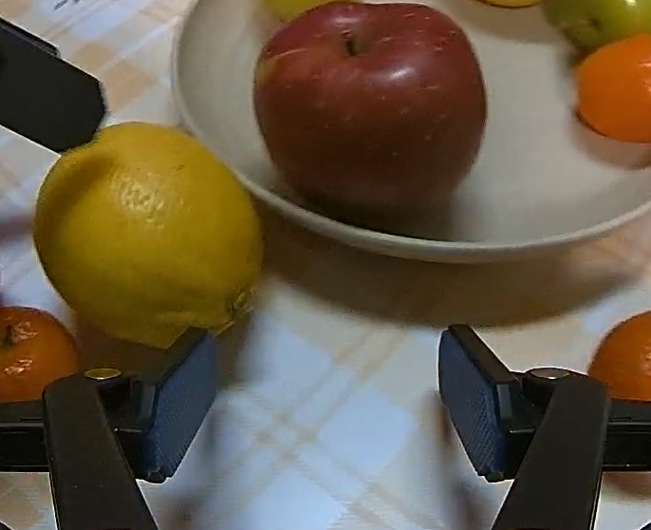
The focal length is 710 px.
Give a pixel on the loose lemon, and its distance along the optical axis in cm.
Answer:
(144, 233), 16.0 cm

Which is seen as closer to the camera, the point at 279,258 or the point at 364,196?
the point at 364,196

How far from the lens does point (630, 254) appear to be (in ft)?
0.654

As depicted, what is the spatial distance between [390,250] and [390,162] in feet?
0.082

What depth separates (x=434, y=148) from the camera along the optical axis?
0.167 meters

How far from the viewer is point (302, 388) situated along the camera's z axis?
18.5cm

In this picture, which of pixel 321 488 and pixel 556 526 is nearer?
pixel 556 526

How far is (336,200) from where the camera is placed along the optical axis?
18.2cm

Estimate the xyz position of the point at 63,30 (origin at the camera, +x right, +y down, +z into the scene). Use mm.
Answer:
(-121, -104, 295)

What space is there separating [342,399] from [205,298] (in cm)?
4.6

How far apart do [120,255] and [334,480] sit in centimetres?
7.4

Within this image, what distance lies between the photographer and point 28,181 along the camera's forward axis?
238mm

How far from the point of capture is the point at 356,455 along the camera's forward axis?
0.173 m

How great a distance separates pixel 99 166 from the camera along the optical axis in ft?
0.542

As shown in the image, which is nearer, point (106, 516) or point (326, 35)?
point (106, 516)

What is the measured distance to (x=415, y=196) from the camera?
0.575 ft

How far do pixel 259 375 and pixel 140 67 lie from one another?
148 millimetres

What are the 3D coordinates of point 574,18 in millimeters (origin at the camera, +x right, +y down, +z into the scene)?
(91, -87, 234)
